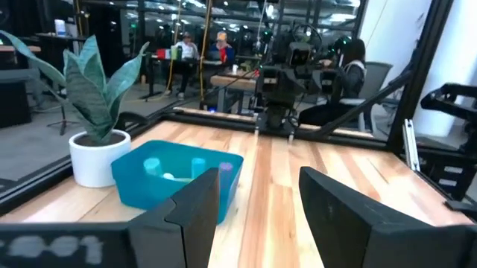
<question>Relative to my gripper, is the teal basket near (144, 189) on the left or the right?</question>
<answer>left</answer>
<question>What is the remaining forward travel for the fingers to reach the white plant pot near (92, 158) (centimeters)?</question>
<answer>25.0 cm</answer>
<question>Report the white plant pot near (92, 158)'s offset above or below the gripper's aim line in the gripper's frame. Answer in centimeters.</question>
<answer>down by 10.9 cm</answer>
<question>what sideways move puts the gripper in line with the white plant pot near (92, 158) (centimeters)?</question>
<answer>left by 24.8 cm</answer>
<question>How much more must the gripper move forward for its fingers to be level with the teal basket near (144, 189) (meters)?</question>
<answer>0.206 m</answer>
